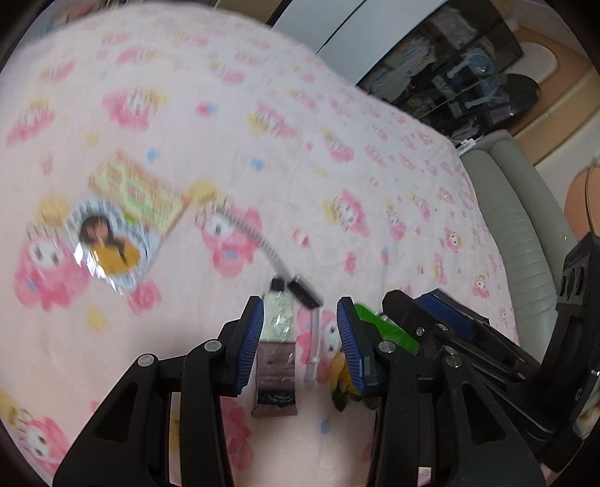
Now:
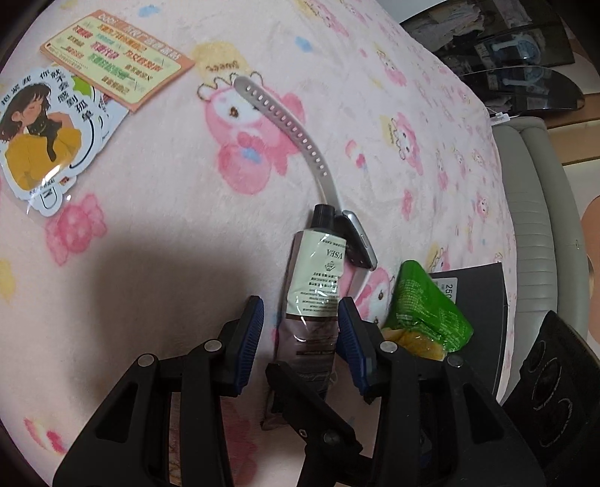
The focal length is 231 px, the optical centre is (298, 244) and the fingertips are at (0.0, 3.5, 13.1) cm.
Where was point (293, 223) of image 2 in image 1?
[260, 289]
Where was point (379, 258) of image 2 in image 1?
[327, 303]
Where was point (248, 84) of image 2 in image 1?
[223, 210]
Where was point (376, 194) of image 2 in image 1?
[320, 262]
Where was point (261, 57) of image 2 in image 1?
[229, 185]
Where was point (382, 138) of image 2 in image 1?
[325, 218]
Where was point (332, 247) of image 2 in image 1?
[282, 301]
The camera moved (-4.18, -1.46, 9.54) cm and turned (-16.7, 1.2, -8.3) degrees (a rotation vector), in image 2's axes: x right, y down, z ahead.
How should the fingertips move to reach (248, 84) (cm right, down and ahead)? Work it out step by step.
Match in image 1: (223, 210)
Lens distortion: too large to triangulate
Estimated depth: about 11.4 cm
Right of the camera: about -3.0 cm
Down from the camera: about -9.8 cm
Offset = (right, down, depth) - fingertips = (-3.0, -9.8, 11.4) - (0.0, 3.5, 13.1) = (-3.0, -13.3, -1.7) cm
Between the fingers? no
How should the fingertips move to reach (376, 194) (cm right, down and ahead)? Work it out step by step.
Match in image 1: (320, 262)
Lens distortion: too large to triangulate
Estimated depth: about 18.2 cm
Right of the camera: about 6.5 cm
Down from the camera: about -4.2 cm
Offset = (right, down, depth) - fingertips = (6.5, -4.2, 18.2) - (0.0, 3.5, 13.1) = (6.5, -7.7, 5.1) cm
Between the fingers? no
